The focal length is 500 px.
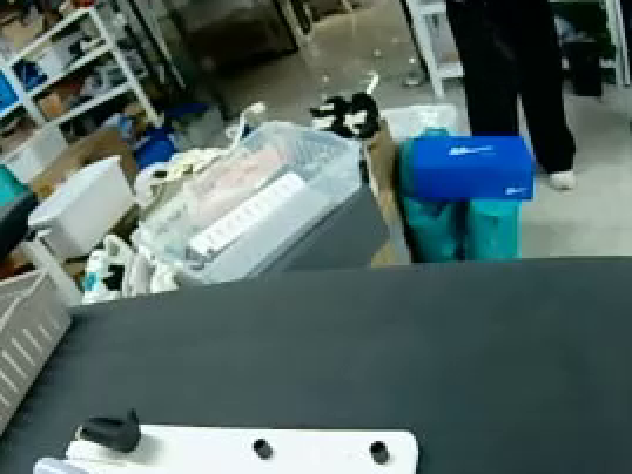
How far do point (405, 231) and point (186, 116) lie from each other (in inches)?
103.10

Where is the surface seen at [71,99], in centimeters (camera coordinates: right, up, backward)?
(-192.1, 124.3, -364.3)

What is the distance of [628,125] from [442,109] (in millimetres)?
1188

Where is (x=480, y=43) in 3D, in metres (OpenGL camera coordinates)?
(0.560, 0.696, -1.564)

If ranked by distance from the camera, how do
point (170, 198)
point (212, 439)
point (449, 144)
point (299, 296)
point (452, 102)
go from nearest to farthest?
1. point (212, 439)
2. point (299, 296)
3. point (170, 198)
4. point (449, 144)
5. point (452, 102)

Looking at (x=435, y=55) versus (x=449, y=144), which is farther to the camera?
(x=435, y=55)

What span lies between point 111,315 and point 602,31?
2992 millimetres

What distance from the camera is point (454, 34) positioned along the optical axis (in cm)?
163.0

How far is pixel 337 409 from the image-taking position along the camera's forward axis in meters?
0.33

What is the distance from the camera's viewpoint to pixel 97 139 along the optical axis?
2.89 m

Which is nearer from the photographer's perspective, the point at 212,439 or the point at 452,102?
the point at 212,439

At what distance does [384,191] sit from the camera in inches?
50.21

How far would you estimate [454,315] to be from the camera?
0.37m

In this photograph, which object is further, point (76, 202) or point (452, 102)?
point (452, 102)

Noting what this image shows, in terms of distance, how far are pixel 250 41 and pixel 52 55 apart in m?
2.38

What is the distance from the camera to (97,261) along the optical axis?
1046mm

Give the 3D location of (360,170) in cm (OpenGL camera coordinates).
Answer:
(7.7, 11.7, -85.1)

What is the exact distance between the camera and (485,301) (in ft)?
1.21

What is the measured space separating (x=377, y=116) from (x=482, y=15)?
1.985 feet

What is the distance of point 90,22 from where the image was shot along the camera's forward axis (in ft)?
10.61

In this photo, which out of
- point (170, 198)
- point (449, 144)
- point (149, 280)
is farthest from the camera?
point (449, 144)

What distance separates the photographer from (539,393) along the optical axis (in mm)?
285

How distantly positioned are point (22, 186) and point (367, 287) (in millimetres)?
2965
